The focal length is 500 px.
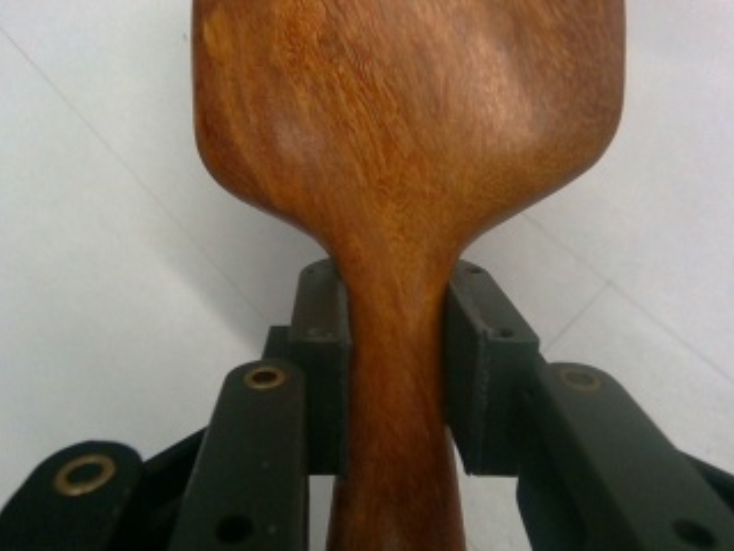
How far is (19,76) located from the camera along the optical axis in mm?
217

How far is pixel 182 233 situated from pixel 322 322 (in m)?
0.13

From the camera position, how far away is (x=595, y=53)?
77mm

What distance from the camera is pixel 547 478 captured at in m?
0.07

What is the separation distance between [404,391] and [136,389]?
12.3cm

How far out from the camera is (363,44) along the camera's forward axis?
0.245ft

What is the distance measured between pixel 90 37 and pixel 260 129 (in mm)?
200

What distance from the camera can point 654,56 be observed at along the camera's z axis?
20.2 cm

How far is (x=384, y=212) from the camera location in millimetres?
79

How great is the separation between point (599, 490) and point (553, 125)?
2.05 inches

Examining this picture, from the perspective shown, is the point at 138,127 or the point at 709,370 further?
the point at 138,127

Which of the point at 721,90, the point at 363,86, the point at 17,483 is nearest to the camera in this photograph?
the point at 363,86

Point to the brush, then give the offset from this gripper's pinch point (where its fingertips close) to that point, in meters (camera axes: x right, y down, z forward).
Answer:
(409, 173), offset (0.003, -0.022, -0.035)

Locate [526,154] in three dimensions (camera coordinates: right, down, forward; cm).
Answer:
(2.5, -1.9, 7.9)

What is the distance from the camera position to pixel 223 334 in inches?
6.80

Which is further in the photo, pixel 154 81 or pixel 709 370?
pixel 154 81

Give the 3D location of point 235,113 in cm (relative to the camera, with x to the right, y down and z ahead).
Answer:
(-2.1, -2.6, 8.0)

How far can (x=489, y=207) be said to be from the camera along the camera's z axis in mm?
82
